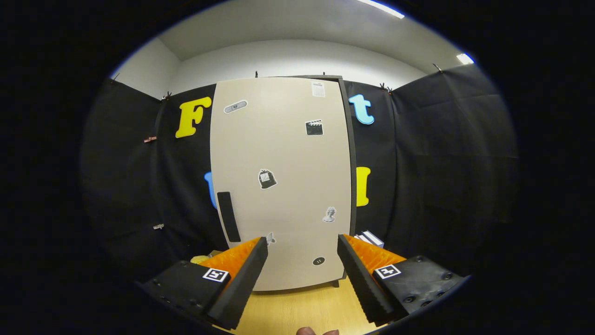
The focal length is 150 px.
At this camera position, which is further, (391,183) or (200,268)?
(391,183)

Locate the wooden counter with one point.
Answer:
[297, 310]

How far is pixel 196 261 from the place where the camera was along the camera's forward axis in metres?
0.503

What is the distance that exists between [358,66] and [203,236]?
186.0 centimetres

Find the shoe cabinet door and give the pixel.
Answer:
(280, 181)

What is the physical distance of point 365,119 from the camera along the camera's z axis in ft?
2.937

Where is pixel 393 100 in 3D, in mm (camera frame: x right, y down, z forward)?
(710, -639, 877)

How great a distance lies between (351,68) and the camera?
0.889 metres

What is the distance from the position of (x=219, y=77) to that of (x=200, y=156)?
2.213 ft

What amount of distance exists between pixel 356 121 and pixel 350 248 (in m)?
0.965

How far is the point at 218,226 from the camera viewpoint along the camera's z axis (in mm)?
775

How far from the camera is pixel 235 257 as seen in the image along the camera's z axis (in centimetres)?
9.8

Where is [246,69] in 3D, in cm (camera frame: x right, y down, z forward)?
(-38.8, -84.7, 77.7)

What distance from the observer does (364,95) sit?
35.01 inches

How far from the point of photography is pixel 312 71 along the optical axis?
0.855 m

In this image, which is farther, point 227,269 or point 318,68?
point 318,68

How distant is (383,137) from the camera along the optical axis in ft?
2.996

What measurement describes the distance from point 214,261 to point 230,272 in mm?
20
